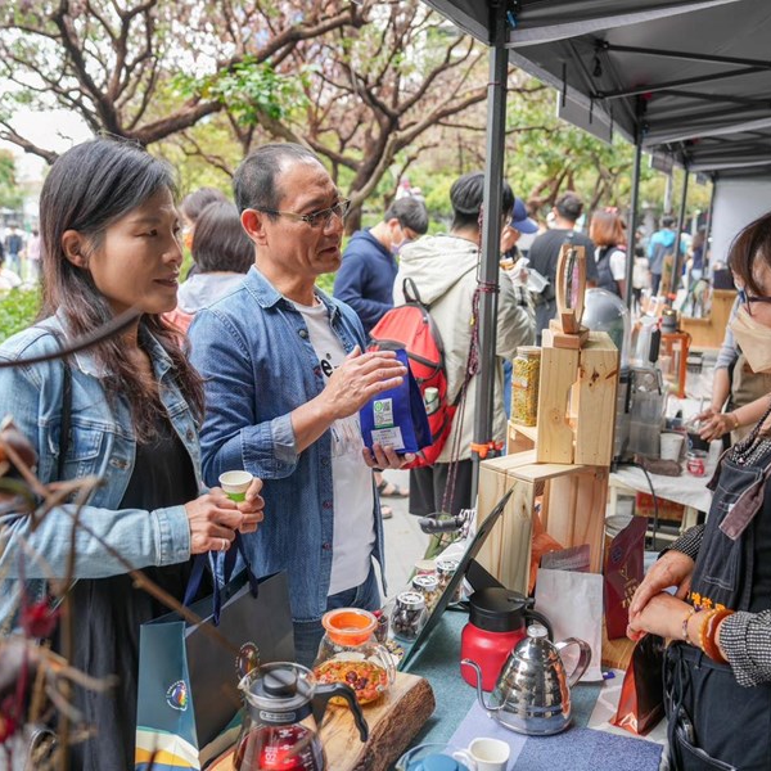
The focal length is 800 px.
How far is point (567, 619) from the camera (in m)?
1.994
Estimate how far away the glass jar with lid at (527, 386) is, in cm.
259.6
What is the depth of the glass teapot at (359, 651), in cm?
166.9
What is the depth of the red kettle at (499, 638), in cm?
185.4
